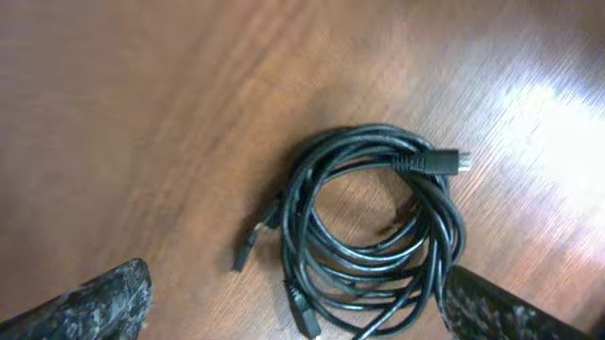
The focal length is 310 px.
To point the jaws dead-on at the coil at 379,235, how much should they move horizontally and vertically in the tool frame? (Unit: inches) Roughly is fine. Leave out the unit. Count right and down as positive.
(2, 3)
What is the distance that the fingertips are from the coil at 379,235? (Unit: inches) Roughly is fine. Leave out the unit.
6
